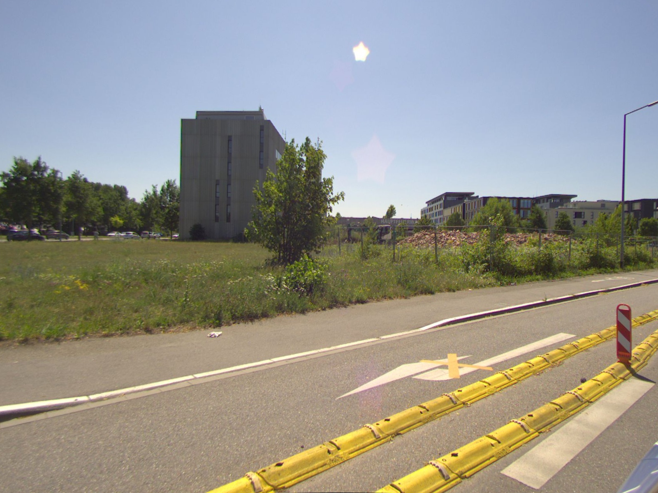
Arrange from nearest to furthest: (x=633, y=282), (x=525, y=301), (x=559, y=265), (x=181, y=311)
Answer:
(x=181, y=311), (x=525, y=301), (x=633, y=282), (x=559, y=265)

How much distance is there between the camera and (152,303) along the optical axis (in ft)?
25.3

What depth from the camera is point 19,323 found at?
5.87m

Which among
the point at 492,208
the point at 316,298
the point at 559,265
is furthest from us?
the point at 492,208

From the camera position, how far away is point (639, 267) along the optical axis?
916 inches

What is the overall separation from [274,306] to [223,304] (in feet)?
3.54

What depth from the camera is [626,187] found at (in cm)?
2157

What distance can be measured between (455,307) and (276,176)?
9645mm

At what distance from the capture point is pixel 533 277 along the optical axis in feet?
48.8

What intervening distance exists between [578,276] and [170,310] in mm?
16121

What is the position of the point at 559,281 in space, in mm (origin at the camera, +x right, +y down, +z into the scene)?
(8372, 1233, 14628)

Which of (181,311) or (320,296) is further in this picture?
(320,296)

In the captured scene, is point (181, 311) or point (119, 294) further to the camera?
point (119, 294)

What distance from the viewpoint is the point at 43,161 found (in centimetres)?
5200

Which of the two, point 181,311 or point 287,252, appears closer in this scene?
point 181,311

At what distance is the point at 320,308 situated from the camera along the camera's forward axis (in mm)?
8372

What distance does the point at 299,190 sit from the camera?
15.9m

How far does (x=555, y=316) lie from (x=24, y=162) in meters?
60.9

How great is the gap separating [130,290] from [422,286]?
7.22m

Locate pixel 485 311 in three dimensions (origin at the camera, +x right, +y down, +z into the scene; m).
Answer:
(3.23, 1.30, 8.38)

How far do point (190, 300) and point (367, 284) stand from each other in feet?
14.8

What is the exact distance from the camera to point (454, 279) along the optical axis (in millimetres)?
12378

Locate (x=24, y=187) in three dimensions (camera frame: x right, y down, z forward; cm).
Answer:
(-3770, -705, 5161)
